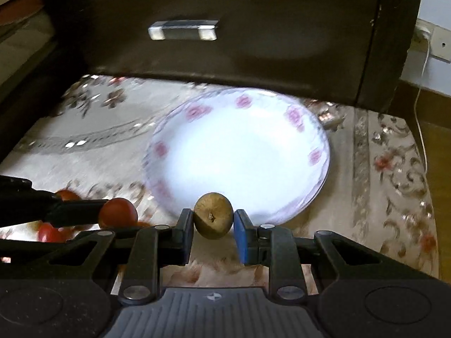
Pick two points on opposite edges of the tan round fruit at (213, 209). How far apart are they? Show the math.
Real span ≈ 2.6 cm
Opposite edges: (213, 192), (213, 239)
Span in the image = 239 - 192 = 47 px
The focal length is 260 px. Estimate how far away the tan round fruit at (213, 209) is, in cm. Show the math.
Distance = focal length × real span / span in the image = 260 × 2.6 / 47 = 14.4 cm
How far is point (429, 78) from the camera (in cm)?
53.7
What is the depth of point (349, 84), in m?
0.287
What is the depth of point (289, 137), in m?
0.274
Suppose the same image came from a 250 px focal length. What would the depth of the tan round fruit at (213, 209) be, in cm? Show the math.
Distance = focal length × real span / span in the image = 250 × 2.6 / 47 = 13.8 cm
